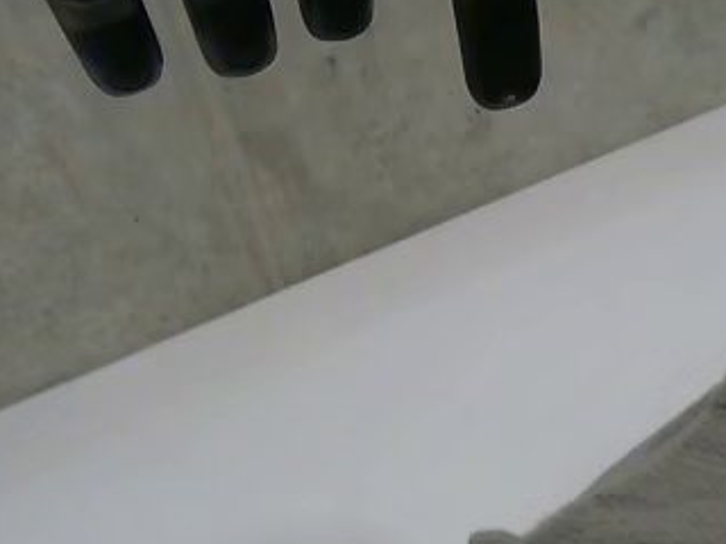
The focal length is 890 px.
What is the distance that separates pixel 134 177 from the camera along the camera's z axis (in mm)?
658

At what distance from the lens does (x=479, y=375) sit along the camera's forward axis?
0.423m

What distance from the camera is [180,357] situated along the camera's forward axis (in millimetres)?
618

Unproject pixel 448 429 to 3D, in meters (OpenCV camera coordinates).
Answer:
(0.037, 0.067, 0.378)

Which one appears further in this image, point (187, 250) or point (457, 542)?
point (187, 250)

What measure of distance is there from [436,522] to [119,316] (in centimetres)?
40.9

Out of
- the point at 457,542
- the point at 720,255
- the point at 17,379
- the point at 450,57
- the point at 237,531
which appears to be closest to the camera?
the point at 457,542

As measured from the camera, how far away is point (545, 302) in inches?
19.10

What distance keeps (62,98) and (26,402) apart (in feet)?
0.672

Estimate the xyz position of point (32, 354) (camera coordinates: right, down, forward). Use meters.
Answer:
(-0.221, 0.057, 0.644)

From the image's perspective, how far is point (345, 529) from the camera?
32.6 cm

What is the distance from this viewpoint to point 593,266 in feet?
1.695

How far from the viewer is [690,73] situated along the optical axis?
0.857 metres

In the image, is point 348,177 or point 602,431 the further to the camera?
point 348,177

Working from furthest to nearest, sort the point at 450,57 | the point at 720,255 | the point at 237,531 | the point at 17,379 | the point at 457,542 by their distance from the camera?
the point at 450,57
the point at 17,379
the point at 720,255
the point at 237,531
the point at 457,542

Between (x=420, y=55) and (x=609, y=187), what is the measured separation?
18.7 cm

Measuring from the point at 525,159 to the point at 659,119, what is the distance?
0.163 m

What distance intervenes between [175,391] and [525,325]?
0.217m

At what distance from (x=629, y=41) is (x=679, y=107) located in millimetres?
89

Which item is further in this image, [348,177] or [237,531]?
[348,177]

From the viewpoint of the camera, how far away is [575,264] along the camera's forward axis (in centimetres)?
53.2

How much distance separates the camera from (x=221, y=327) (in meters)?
0.662

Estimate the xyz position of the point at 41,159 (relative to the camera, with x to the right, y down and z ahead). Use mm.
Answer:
(-209, -73, 633)
